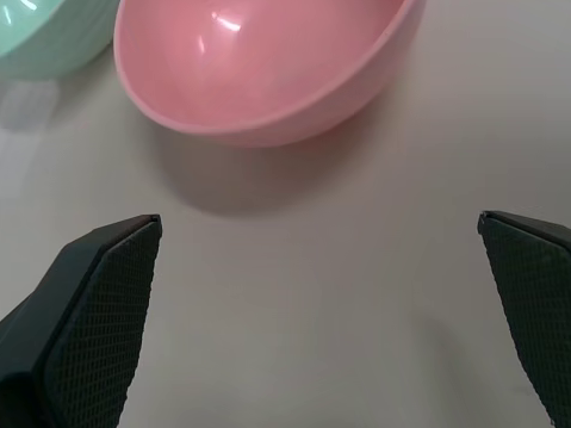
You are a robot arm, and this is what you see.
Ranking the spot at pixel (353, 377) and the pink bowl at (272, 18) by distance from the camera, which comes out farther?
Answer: pink bowl at (272, 18)
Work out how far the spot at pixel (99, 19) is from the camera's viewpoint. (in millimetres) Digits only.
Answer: 251
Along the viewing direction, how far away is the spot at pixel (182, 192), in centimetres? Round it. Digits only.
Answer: 23
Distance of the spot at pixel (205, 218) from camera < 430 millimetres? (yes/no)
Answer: yes
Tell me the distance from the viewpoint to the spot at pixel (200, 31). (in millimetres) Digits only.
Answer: 225
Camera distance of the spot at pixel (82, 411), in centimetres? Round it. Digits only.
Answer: 6
